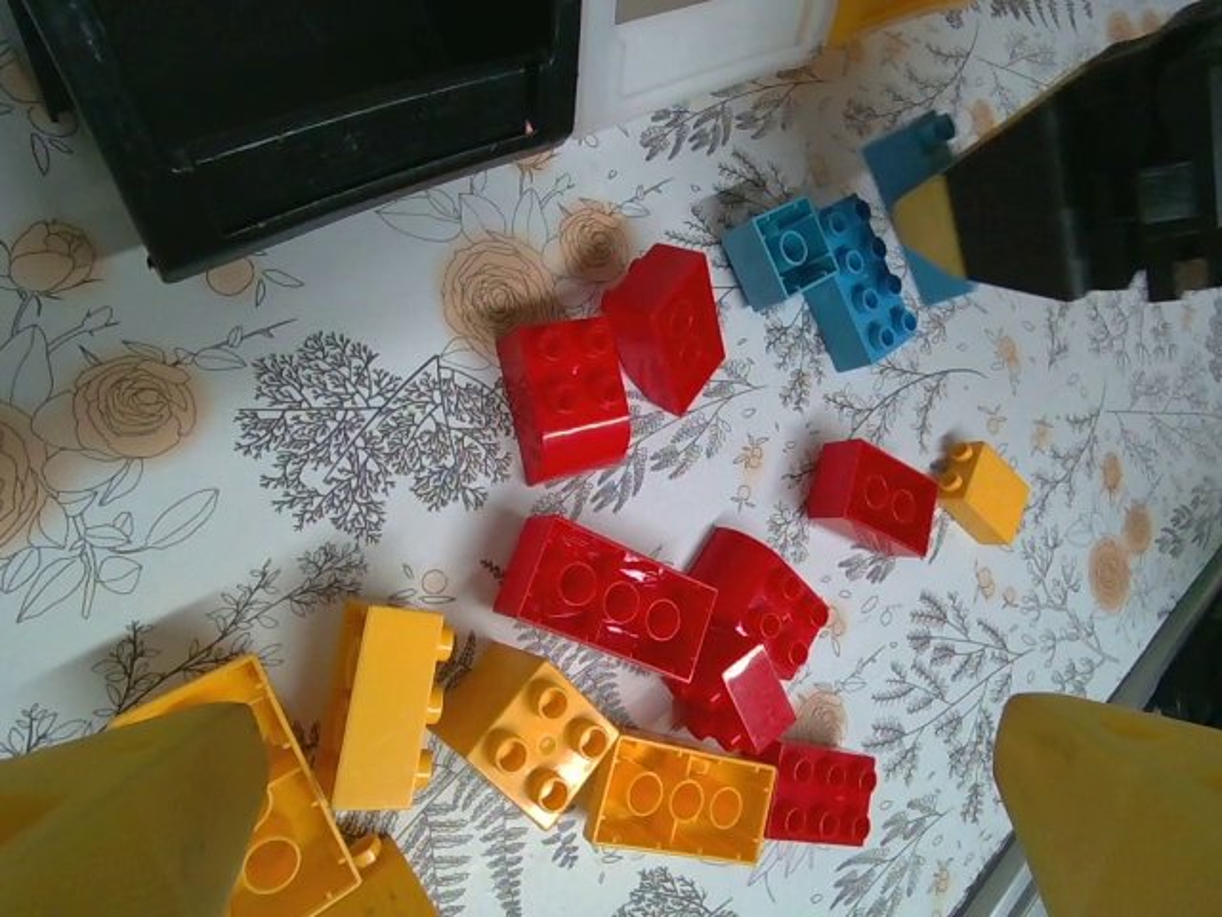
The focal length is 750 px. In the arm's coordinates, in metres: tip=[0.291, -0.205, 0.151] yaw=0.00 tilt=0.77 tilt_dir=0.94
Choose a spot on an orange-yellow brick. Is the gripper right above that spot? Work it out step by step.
Orange-yellow brick: at (371, 763)
Spot straight below the gripper: (419, 655)
Offset right in the image ≈ -0.010 m
Offset up in the image ≈ -0.025 m
Image right, in the arm's axes = (cos(yaw), sin(yaw)) = (cos(0.00), sin(0.00)) = (1.000, 0.000)
Image up, in the arm's axes = (-sin(yaw), cos(yaw)) = (0.000, 1.000)
Move = offset right × image right + offset up × image up = -0.010 × (1.000, 0.000) + (-0.025) × (0.000, 1.000) = (-0.010, -0.025) m
Goal = tip + move = (0.291, -0.205) + (-0.010, -0.025) = (0.281, -0.230) m
Length of the move = √((-0.010)² + (-0.025)²) = 0.027 m
Lined up (within 0.02 m)? 0.027 ≥ 0.02, so no
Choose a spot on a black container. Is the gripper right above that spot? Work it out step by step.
Black container: at (205, 77)
Spot straight below the gripper: (419, 655)
Offset right in the image ≈ -0.055 m
Offset up in the image ≈ 0.152 m
Image right, in the arm's axes = (cos(yaw), sin(yaw)) = (cos(0.00), sin(0.00)) = (1.000, 0.000)
Image up, in the arm's axes = (-sin(yaw), cos(yaw)) = (0.000, 1.000)
Move = offset right × image right + offset up × image up = -0.055 × (1.000, 0.000) + 0.152 × (0.000, 1.000) = (-0.055, 0.152) m
Goal = tip + move = (0.291, -0.205) + (-0.055, 0.152) = (0.236, -0.053) m
Length of the move = √((-0.055)² + 0.152²) = 0.162 m
Lined up (within 0.02 m)? 0.162 ≥ 0.02, so no
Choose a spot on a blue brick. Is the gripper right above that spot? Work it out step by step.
Blue brick: at (860, 310)
Spot straight below the gripper: (419, 655)
Offset right in the image ≈ 0.171 m
Offset up in the image ≈ 0.118 m
Image right, in the arm's axes = (cos(yaw), sin(yaw)) = (cos(0.00), sin(0.00)) = (1.000, 0.000)
Image up, in the arm's axes = (-sin(yaw), cos(yaw)) = (0.000, 1.000)
Move = offset right × image right + offset up × image up = 0.171 × (1.000, 0.000) + 0.118 × (0.000, 1.000) = (0.171, 0.118) m
Goal = tip + move = (0.291, -0.205) + (0.171, 0.118) = (0.462, -0.087) m
Length of the move = √(0.171² + 0.118²) = 0.208 m
Lined up (within 0.02 m)? 0.208 ≥ 0.02, so no
